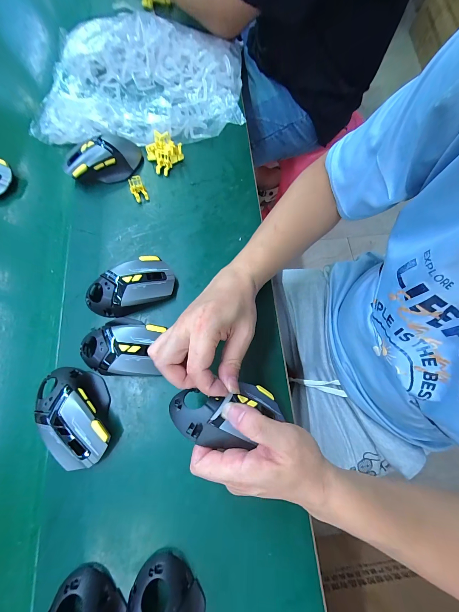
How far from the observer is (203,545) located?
0.27 meters

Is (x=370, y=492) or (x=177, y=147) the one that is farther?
(x=177, y=147)

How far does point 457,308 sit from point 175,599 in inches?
15.33

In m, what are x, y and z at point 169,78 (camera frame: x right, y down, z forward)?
(-0.117, -0.445, 0.496)

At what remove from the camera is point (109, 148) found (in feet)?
1.31

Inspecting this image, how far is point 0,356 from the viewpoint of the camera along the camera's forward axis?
338mm

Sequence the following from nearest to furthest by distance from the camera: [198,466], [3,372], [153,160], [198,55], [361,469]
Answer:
[198,466] < [3,372] < [361,469] < [153,160] < [198,55]

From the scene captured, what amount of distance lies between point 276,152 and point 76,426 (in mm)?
748

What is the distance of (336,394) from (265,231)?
0.953 feet

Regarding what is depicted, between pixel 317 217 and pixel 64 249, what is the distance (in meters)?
0.38

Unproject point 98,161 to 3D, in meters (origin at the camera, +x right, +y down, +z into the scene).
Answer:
(-0.205, -0.226, 0.396)

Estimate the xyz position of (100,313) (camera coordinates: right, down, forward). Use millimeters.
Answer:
(-176, 11, 343)

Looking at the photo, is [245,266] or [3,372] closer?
[245,266]

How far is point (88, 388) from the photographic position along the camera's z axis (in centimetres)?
30.7

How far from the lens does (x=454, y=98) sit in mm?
188

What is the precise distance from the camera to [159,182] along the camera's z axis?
424mm

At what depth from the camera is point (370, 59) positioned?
599 mm

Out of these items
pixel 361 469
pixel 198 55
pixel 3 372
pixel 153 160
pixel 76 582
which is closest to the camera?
pixel 76 582

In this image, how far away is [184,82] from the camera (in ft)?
1.61

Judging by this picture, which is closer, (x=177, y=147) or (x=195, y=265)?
(x=195, y=265)

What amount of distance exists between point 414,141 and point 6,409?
542mm

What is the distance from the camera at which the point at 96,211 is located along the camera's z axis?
1.323ft

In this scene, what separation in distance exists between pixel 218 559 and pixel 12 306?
0.42m
